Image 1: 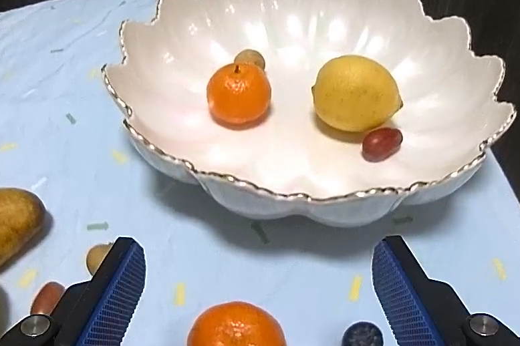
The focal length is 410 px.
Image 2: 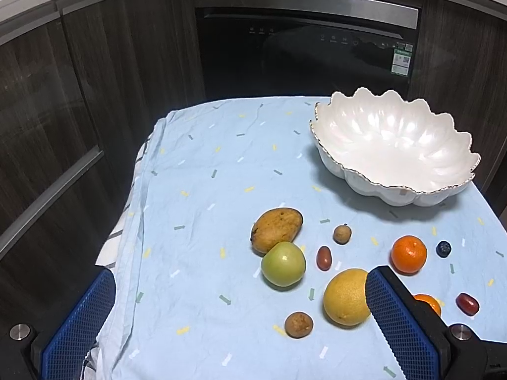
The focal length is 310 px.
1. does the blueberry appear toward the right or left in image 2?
right
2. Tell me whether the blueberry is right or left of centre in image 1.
right
